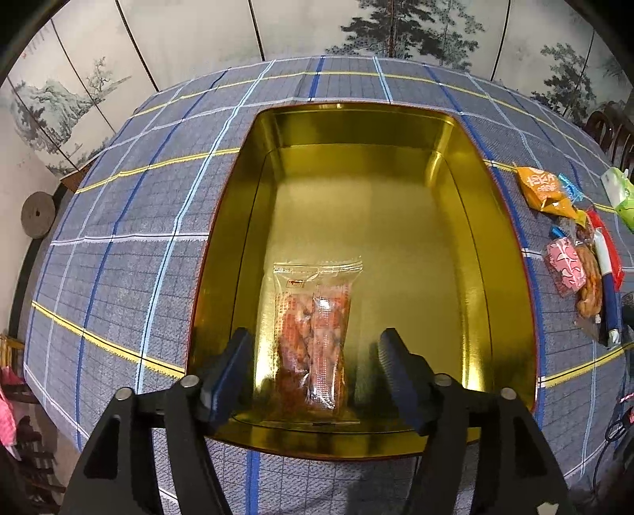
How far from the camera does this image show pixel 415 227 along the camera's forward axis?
173mm

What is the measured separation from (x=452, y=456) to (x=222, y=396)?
0.240 ft

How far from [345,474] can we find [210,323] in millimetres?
122

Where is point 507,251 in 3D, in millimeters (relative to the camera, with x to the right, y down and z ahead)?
(117, -11, 116)

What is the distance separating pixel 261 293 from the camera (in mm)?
162

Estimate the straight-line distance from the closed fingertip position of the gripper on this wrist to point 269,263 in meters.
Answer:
0.07

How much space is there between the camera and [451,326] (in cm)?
14.1

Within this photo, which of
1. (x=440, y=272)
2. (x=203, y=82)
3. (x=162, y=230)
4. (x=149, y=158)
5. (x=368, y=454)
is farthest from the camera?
(x=203, y=82)

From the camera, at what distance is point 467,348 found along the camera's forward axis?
13.3cm

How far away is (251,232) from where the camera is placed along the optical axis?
0.573 ft

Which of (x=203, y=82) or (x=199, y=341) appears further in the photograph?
(x=203, y=82)

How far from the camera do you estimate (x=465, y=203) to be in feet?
0.56

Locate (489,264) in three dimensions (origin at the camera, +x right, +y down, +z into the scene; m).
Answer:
(0.120, -0.004, 0.139)

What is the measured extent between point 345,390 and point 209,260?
105 millimetres

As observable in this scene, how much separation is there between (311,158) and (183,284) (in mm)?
156

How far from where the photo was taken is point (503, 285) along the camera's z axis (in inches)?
4.73

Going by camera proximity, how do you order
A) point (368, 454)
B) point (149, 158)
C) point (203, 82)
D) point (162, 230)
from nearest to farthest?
point (368, 454), point (162, 230), point (149, 158), point (203, 82)

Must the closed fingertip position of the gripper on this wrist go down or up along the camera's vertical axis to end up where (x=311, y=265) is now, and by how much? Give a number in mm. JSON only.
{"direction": "up", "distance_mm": 37}

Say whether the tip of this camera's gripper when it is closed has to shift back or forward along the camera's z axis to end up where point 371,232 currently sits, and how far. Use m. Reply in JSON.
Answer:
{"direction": "forward", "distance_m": 0.043}

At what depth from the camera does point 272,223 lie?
7.26 inches

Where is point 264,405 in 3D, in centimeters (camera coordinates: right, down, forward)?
(-3.2, 8.4, 13.1)

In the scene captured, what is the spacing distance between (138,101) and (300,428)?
4.514 ft

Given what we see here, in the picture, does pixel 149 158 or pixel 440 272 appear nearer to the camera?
pixel 440 272

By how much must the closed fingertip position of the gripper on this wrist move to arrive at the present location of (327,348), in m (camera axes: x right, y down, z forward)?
(0.006, 0.007, -0.005)

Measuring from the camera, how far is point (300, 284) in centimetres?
14.6

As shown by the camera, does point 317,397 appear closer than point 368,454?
No

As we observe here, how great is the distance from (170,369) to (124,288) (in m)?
0.10
